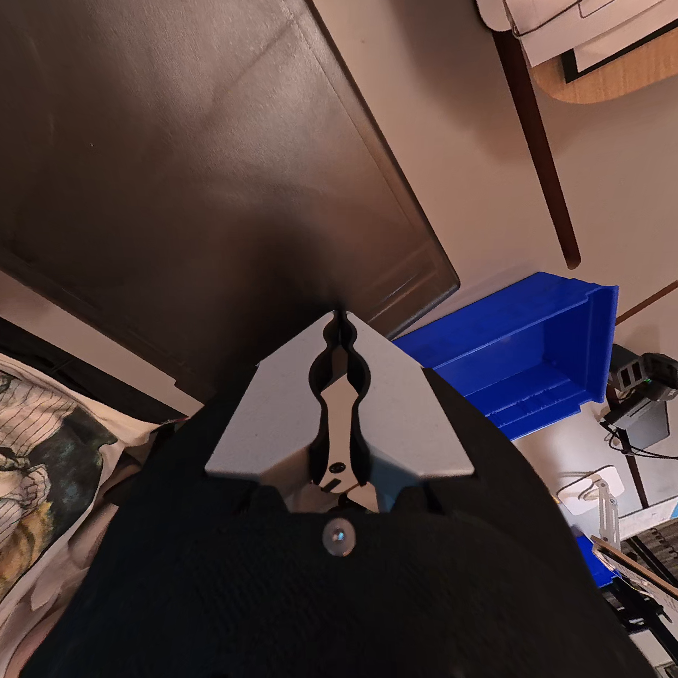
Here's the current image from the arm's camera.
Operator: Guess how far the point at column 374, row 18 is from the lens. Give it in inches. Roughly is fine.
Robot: 10
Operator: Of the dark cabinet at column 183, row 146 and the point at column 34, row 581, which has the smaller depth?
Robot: dark cabinet at column 183, row 146
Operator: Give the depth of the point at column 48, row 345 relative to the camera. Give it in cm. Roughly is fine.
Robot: 40
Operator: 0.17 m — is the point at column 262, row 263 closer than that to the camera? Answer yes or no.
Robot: yes
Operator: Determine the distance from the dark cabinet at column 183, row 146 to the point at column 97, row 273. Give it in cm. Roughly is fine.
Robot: 7
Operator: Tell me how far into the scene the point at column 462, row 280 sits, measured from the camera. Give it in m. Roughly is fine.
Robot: 0.40
